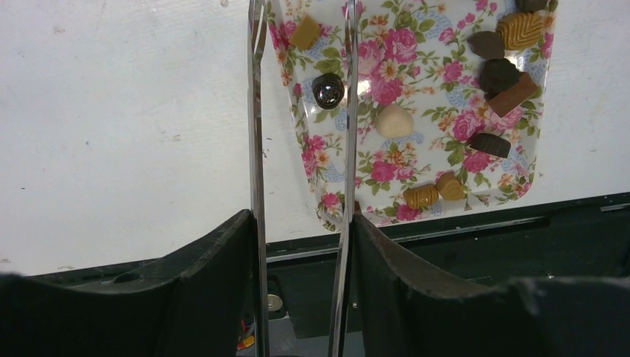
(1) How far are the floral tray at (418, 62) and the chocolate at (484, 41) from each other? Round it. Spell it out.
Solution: Five centimetres.
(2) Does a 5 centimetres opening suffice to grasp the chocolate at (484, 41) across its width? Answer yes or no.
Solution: Yes.
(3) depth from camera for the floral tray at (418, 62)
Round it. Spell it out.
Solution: Twenty-seven centimetres.
